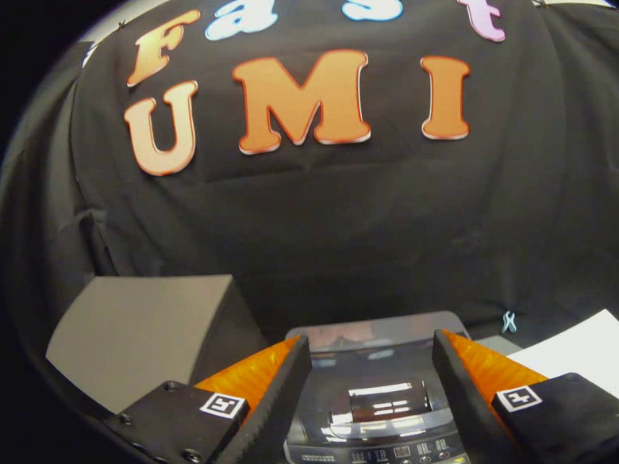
**does the small pale clip located at <509, 323> exceed 70 inches in distance from the camera
(Y/N)**
N

**What's the distance to the spot at <544, 246> from the camera position?**
It's 28.7 inches away.

**What's the camera's distance to the black cloth wall located at <411, 219>?**
That's 29.8 inches.

